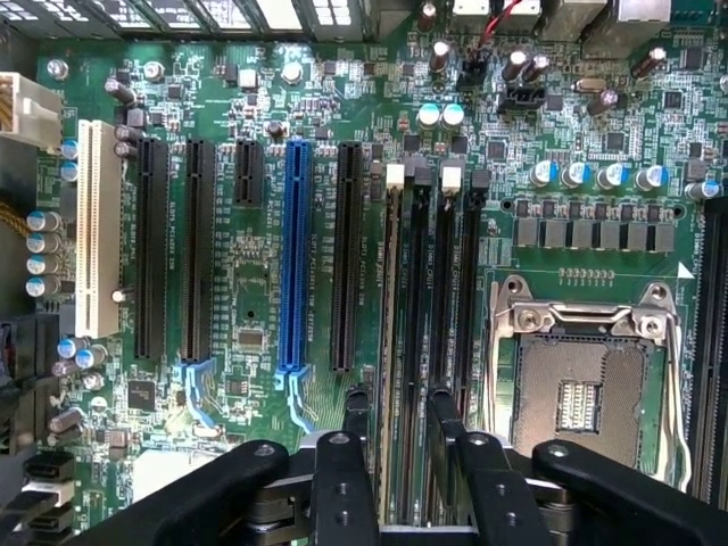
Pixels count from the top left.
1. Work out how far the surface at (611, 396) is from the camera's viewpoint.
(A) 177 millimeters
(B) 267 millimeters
A
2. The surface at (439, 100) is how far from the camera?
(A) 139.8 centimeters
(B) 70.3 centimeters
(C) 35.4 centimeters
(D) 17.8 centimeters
D
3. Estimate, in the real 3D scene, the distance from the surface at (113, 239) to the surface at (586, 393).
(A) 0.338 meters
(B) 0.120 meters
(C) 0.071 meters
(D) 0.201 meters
D
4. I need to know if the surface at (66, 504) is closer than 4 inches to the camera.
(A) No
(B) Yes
A
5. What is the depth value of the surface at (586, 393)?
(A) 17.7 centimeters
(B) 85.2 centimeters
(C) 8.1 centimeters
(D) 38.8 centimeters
A
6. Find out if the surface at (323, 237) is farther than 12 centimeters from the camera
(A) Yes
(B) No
A
